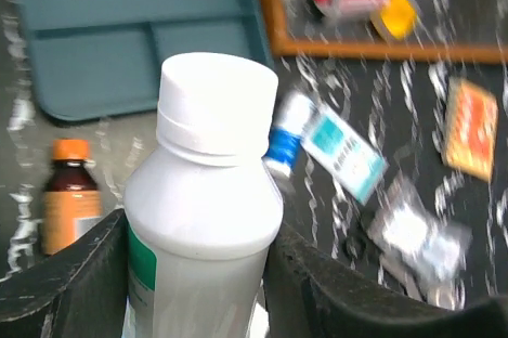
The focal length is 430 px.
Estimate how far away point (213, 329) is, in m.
0.12
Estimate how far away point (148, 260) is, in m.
0.11
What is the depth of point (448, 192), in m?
0.52
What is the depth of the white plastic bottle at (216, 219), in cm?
11.5
